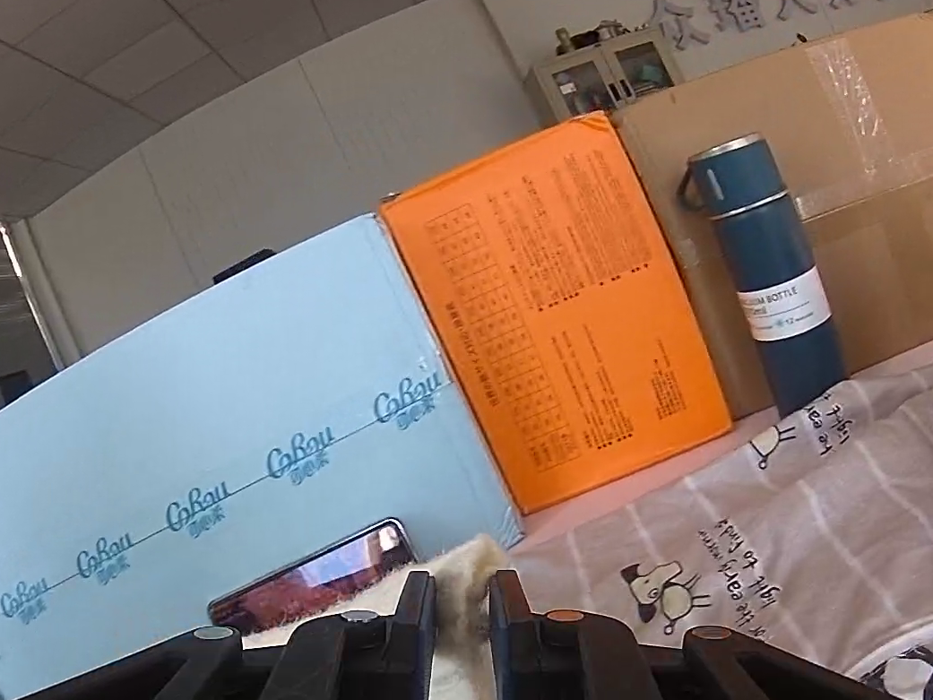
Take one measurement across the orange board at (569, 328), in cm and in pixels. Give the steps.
Real size ≈ 28.2 cm
Edges: (490, 154), (633, 470)
Size in the image = √((633 − 490)² + (470 − 154)²) = 347 px
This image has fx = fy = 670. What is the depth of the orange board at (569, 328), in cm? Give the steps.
Distance from the camera = focal length × real size / size in the image = 670 × 28.2 / 347 = 54.4 cm
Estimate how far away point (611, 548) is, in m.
0.426
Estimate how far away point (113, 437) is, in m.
0.442
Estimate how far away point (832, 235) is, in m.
0.473
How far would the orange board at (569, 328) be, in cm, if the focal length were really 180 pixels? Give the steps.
Distance from the camera = focal length × real size / size in the image = 180 × 28.2 / 347 = 14.6 cm
